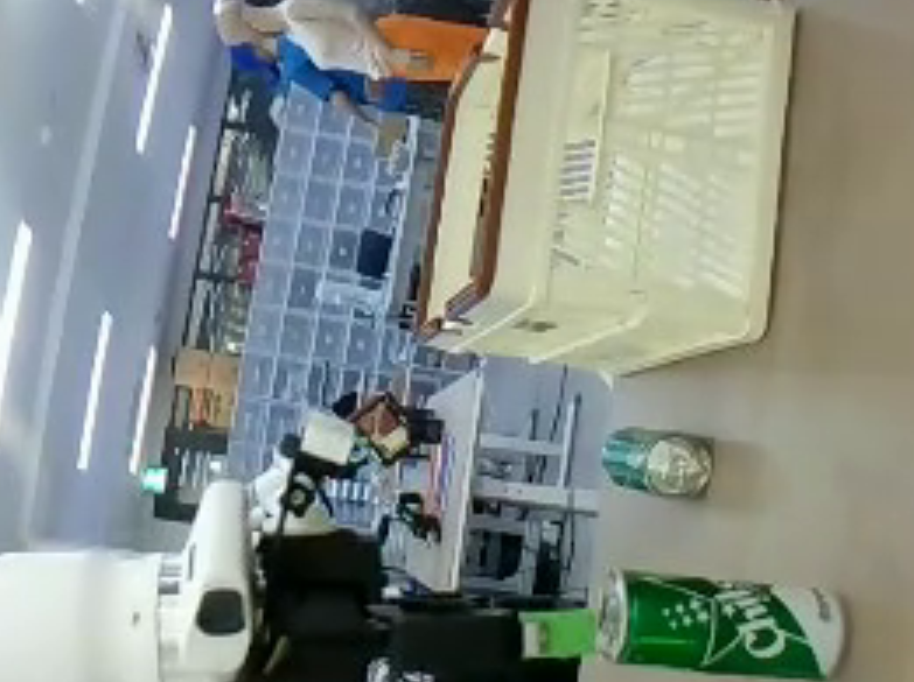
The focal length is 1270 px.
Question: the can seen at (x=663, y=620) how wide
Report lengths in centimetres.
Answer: Roughly 4.9 cm.

